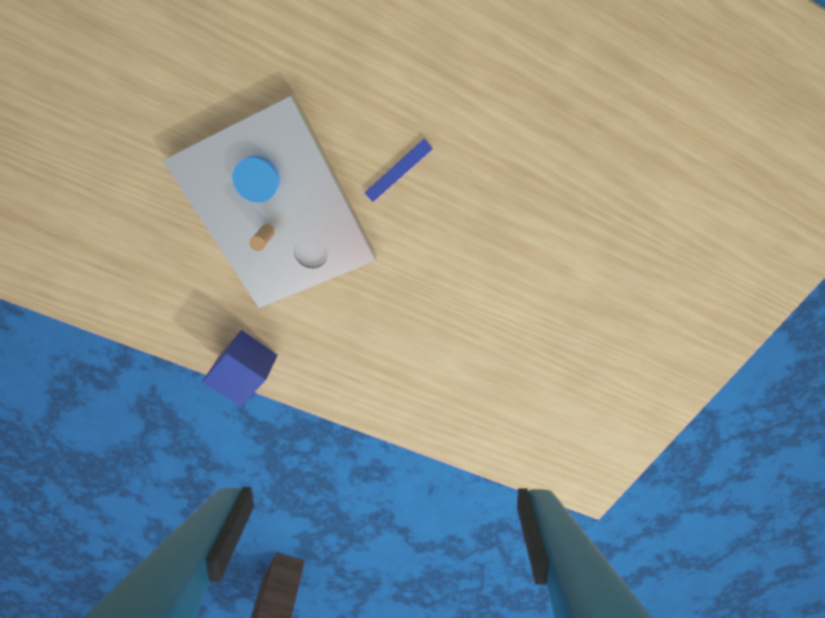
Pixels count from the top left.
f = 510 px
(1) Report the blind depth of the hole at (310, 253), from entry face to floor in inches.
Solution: 0.2 inches
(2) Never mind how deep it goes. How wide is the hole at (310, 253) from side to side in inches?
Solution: 1.2 inches
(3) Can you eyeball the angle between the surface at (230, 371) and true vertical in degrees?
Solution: 90 deg
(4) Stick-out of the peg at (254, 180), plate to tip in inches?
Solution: 0.4 inches
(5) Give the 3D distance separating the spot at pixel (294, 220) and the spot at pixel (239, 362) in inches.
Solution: 5.6 inches
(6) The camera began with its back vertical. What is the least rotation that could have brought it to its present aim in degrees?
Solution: 62 deg
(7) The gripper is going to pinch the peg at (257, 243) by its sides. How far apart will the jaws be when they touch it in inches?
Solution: 0.5 inches
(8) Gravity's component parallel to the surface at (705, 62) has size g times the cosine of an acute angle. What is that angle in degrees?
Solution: 90 deg
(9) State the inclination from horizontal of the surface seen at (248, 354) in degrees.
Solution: 90 deg
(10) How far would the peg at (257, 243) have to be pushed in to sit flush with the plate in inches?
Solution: 1.2 inches
